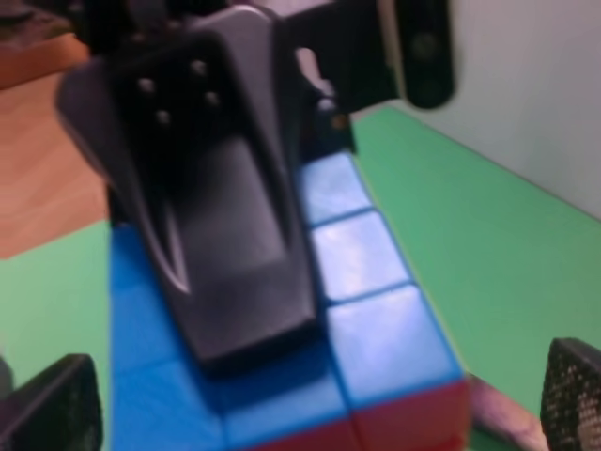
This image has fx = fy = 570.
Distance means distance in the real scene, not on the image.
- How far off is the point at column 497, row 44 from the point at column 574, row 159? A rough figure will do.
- 137 mm.
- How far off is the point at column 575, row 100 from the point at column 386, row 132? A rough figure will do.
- 273 mm.
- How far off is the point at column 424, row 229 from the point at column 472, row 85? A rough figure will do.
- 176 mm.
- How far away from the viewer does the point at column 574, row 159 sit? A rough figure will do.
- 566 mm.
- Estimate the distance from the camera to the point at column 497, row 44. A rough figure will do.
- 580 mm.
